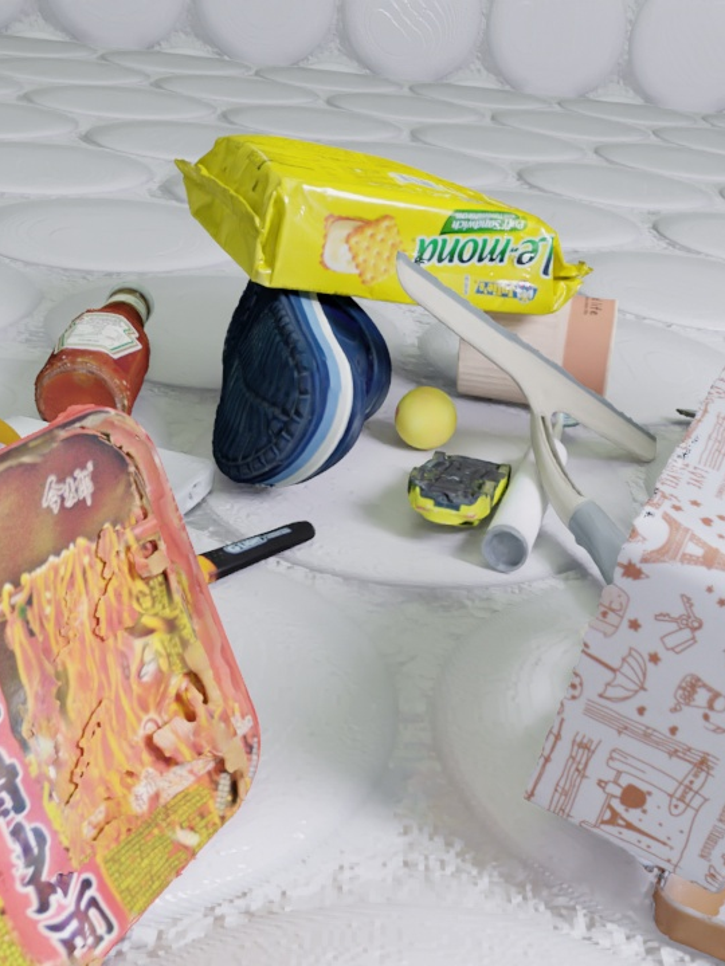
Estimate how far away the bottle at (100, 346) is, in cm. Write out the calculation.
Edges: (127, 286), (127, 415)
Physical size parallel to the image plane ≈ 8.5 cm
Apparent size = 415 - 286 = 129 px
Focal length ≈ 1230 px
Depth = focal length × physical size / apparent size = 1230 × 8.5 / 129 = 81.0 cm
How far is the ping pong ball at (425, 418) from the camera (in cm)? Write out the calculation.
Edges: (425, 386), (425, 450)
Physical size parallel to the image plane ≈ 4.2 cm
Apparent size = 450 - 386 = 64 px
Depth = focal length × physical size / apparent size = 1230 × 4.2 / 64 = 80.7 cm
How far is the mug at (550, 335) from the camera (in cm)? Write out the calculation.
Edges: (457, 361), (613, 342)
Physical size parallel to the image plane ≈ 11.4 cm
Apparent size = √((613 - 457)² + (361 - 342)²) = 157 px
Depth = focal length × physical size / apparent size = 1230 × 11.4 / 157 = 89.3 cm
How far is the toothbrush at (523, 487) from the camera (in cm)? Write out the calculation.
Edges: (555, 421), (497, 572)
Physical size parallel to the image plane ≈ 9.9 cm
Apparent size = √((555 - 497)² + (572 - 421)²) = 162 px
Depth = focal length × physical size / apparent size = 1230 × 9.9 / 162 = 75.2 cm
